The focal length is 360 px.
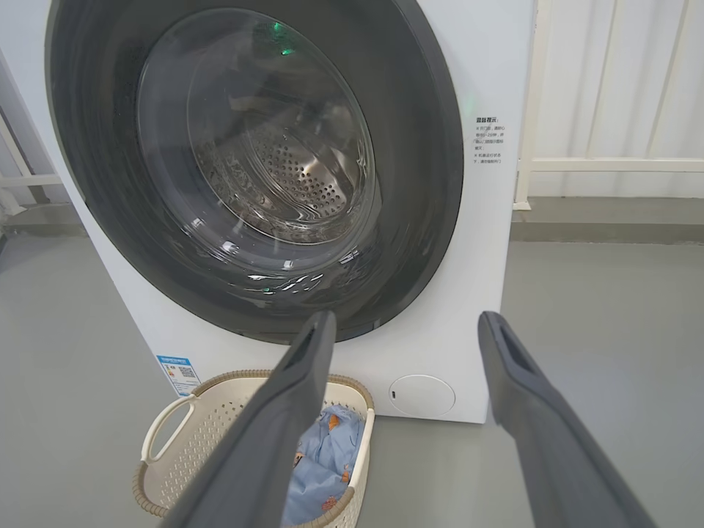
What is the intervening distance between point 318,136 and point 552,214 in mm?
955

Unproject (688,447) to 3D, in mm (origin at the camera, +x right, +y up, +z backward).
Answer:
(517, -285, -489)

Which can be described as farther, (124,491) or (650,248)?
(650,248)

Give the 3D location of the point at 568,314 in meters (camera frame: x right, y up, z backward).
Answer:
(0.506, -0.120, -0.796)

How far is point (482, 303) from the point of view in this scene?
0.444m

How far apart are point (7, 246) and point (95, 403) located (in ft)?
3.799

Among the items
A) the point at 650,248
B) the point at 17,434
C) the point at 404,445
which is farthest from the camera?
the point at 650,248

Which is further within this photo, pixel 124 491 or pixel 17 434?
pixel 17 434

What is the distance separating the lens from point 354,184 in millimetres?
433

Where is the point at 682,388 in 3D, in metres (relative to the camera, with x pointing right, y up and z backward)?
(0.595, -0.226, -0.579)

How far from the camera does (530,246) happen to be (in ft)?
3.618

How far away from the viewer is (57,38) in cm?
37.1

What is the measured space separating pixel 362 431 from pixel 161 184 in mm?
406

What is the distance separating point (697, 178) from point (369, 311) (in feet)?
4.325

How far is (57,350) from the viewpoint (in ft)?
2.979

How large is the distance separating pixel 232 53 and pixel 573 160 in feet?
3.451

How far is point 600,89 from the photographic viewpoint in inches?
37.17

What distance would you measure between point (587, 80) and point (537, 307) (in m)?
0.677

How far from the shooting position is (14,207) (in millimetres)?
1461

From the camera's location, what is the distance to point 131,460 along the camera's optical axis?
624 mm

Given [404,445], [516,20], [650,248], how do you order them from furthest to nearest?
[650,248] > [404,445] > [516,20]

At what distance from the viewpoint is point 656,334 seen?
0.700 metres

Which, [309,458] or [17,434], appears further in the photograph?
[17,434]
